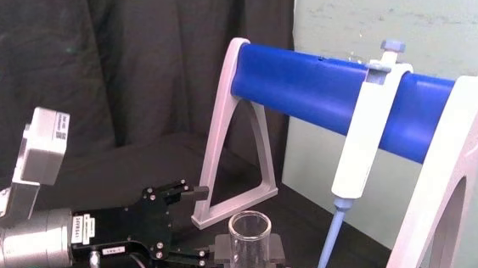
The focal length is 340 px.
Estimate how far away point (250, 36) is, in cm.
83.5
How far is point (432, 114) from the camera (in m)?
0.27
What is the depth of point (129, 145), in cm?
78.8
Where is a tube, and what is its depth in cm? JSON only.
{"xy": [249, 226], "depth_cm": 14.7}
